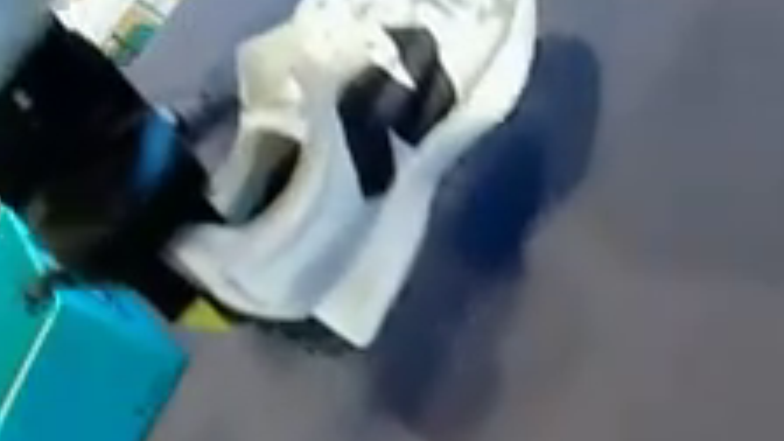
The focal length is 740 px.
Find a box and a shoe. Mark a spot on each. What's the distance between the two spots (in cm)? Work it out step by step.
Box: pixel (40, 397), depth ≈ 56.4 cm
Shoe: pixel (397, 61), depth ≈ 37.1 cm
Gap in the image plane ≈ 37.9 cm
Depth gap = 56.4 - 37.1 = 19.3 cm
Distance = √(gap in the image plane² + depth gap²) = √(37.9² + 19.3²) = 42.5 cm
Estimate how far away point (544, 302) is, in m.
0.456
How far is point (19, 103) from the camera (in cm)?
23.0
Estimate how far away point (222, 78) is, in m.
0.874
